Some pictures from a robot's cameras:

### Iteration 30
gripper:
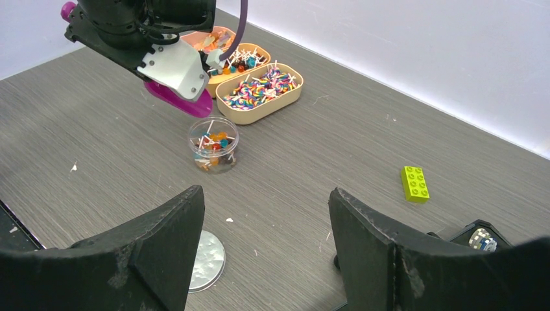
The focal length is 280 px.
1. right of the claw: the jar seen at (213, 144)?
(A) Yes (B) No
(B)

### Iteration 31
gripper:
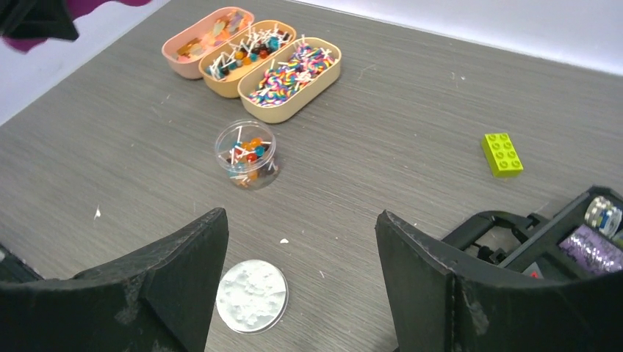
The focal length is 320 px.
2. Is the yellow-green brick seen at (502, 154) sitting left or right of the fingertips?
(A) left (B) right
(B)
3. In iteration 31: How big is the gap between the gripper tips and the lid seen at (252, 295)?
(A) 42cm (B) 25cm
(B)

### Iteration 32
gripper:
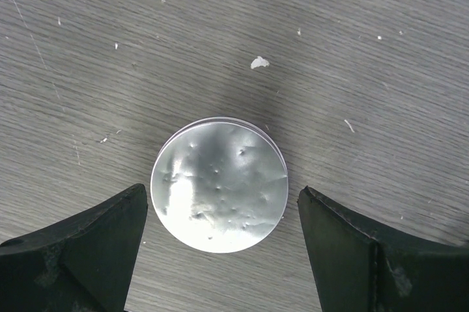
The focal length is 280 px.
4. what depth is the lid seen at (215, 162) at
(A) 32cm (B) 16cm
(B)
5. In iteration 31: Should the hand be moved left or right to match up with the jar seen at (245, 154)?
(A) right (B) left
(B)

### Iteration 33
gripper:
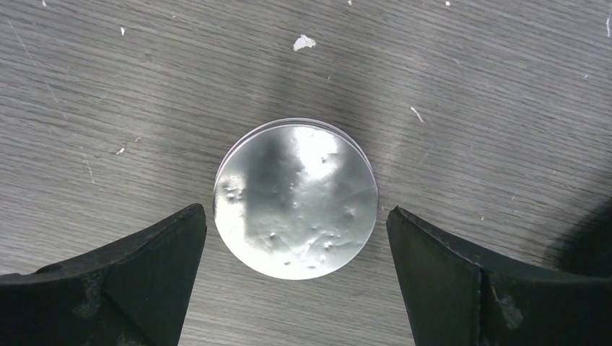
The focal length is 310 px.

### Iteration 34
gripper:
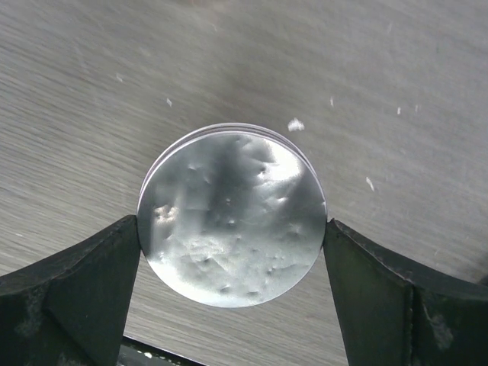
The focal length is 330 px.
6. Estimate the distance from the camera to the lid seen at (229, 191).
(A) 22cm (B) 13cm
(B)

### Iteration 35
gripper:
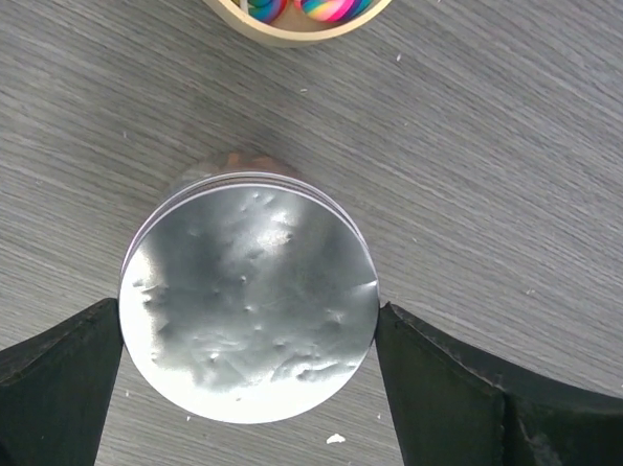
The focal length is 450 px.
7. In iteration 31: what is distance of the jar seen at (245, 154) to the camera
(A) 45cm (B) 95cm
(A)
